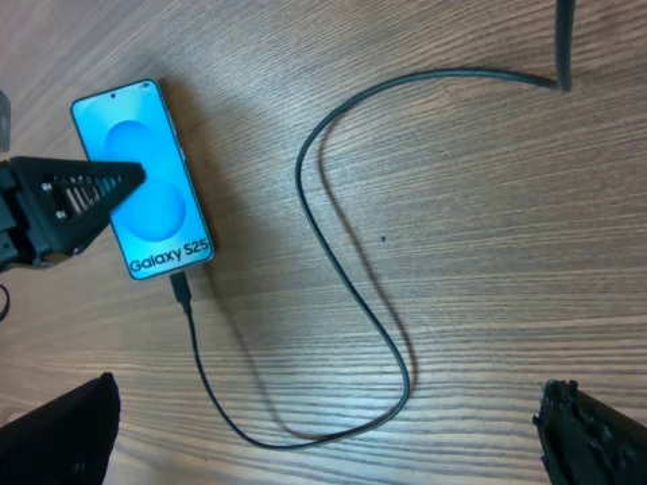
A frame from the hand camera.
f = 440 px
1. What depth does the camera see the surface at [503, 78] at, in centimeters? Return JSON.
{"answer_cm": 21.2}
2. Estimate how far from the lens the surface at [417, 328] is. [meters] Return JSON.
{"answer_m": 0.274}
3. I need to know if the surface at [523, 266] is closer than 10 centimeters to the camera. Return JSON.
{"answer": false}
